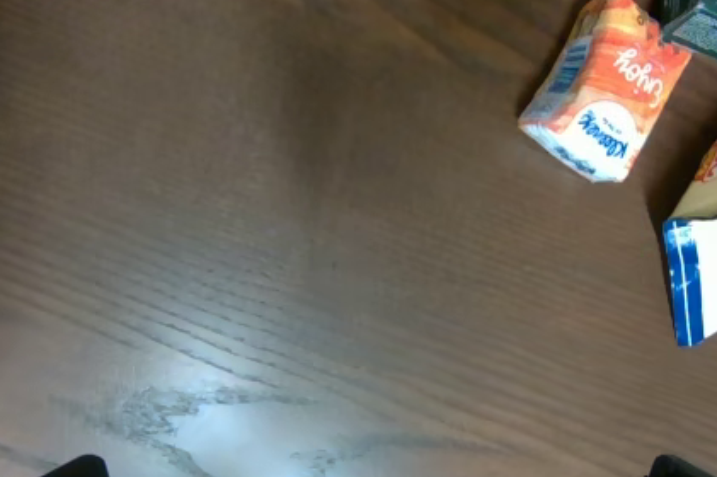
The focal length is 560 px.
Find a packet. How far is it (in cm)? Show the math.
Position in the image: (590, 118)
Edge pixels: (559, 56), (658, 113)
Size in the image = √((658 - 559)² + (113 - 56)²) = 114 px
Real size ≈ 5.2 cm
Depth = focal length · real size / size in the image = 560 · 5.2 / 114 = 25.5 cm
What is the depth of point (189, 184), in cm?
26.3
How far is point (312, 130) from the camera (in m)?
0.266
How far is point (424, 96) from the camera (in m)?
0.269
